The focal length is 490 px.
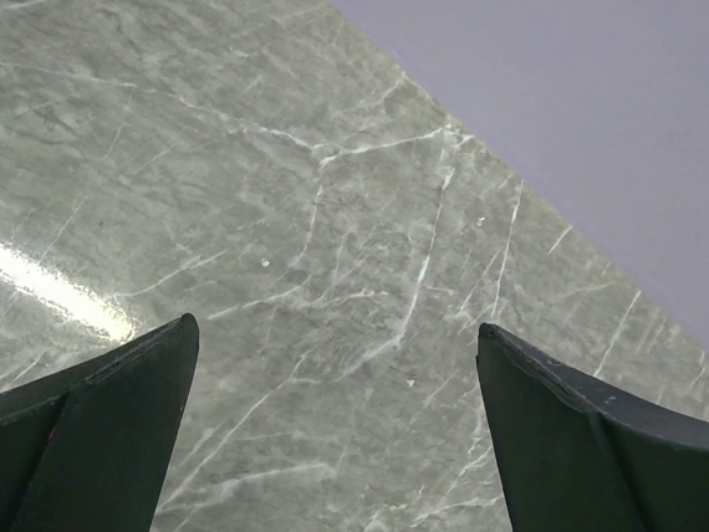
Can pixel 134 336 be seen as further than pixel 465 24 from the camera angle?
No

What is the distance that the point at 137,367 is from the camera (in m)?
0.110

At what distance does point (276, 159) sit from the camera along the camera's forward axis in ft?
1.439

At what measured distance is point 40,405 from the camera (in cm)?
8.1

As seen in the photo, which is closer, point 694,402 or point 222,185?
point 222,185

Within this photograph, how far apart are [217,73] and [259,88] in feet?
0.126

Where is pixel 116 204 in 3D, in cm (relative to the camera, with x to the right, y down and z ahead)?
(-18.0, -4.7, 36.8)

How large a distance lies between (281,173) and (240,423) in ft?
0.709

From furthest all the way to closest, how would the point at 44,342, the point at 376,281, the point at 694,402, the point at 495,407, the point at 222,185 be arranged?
1. the point at 694,402
2. the point at 376,281
3. the point at 222,185
4. the point at 44,342
5. the point at 495,407

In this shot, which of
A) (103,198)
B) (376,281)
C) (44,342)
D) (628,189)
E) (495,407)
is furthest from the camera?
(628,189)

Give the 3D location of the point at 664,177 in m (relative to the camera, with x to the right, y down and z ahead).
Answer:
(0.325, -0.093, 0.505)

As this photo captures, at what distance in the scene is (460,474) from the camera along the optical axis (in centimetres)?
46.6

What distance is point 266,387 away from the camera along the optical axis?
395 mm

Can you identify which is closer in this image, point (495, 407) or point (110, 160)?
point (495, 407)

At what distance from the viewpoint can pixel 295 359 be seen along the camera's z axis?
41.0 centimetres

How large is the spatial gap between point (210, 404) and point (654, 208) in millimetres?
509

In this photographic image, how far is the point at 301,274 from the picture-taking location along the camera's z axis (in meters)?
0.428

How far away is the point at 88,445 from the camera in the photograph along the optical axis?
90 mm

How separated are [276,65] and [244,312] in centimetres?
23.5

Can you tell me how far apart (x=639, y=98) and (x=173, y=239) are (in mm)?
433

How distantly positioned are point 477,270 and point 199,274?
290 mm

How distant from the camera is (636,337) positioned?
63.5 cm

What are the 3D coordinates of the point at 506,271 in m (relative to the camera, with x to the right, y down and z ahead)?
(0.171, 0.006, 0.546)
